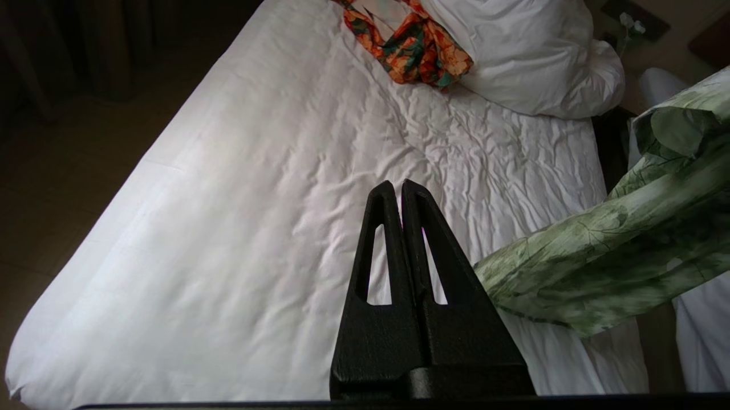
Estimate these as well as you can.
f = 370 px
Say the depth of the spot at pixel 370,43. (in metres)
About 1.046 meters.
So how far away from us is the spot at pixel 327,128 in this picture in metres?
About 0.849 meters.
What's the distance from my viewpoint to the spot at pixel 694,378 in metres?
About 1.214 meters.
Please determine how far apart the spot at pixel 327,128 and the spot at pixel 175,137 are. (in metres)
About 0.318 meters.
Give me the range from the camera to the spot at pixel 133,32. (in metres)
About 1.268 meters.
